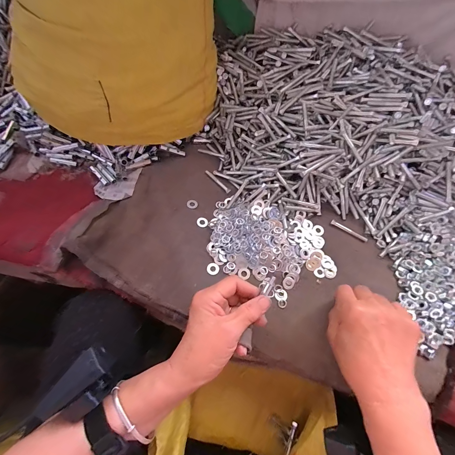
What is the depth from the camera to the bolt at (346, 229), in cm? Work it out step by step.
Edge pixels: (330, 221), (367, 241)
Physical size across the line of sight ≈ 6.4 cm
Size in the image = sqrt((367 - 330)^2 + (241 - 221)^2) = 42 px
Focal length ≈ 250 px
Distance from the camera = focal length * physical size / size in the image = 250 * 6.4 / 42 = 38.1 cm
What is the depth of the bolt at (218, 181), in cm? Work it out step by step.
Edge pixels: (205, 170), (229, 192)
Physical size across the line of sight ≈ 5.3 cm
Size in the image = sqrt((229 - 205)^2 + (192 - 170)^2) = 33 px
Distance from the camera = focal length * physical size / size in the image = 250 * 5.3 / 33 = 40.2 cm
